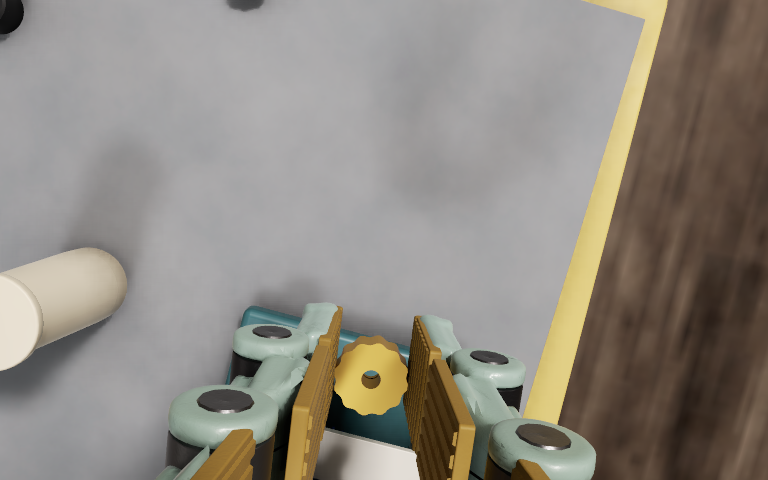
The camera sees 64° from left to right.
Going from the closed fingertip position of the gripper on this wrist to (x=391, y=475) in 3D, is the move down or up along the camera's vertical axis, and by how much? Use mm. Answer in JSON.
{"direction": "down", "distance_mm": 67}

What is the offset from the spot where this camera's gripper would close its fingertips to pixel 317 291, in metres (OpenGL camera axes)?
(-0.031, 0.017, -0.122)

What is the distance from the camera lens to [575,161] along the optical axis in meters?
0.31

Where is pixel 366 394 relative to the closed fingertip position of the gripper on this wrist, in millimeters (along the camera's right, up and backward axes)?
(-3, -9, -15)

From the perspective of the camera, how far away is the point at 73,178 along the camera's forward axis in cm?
30.9

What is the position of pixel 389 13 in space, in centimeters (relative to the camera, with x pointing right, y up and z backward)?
(0.3, 11.2, -30.4)

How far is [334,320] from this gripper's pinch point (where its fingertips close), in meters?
0.02

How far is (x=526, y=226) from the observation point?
0.32 metres

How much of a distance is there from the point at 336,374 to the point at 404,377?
23 mm

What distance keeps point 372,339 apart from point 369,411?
0.080 feet

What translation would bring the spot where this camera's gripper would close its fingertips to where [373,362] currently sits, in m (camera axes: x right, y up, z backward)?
(0.000, 0.002, -0.014)

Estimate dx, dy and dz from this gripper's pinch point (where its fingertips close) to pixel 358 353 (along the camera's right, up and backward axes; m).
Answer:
(-0.005, 0.005, -0.014)

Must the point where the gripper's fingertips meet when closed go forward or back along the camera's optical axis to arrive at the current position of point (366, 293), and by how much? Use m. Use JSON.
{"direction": "forward", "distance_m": 0.123}

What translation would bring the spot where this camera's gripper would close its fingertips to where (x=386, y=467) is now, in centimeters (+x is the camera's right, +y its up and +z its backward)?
(0.4, -6.3, -9.3)

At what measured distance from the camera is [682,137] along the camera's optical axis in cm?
112.5

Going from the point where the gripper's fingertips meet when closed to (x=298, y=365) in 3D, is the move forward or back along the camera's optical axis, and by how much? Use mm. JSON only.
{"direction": "back", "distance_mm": 46}

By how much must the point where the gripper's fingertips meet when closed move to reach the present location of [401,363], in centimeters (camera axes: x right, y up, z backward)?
(0.9, 0.1, -1.4)

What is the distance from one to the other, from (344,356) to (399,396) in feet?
0.08

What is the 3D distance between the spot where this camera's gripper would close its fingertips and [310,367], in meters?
0.05

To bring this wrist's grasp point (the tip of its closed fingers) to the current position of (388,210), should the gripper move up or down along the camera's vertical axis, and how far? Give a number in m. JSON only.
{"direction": "up", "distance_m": 0.059}
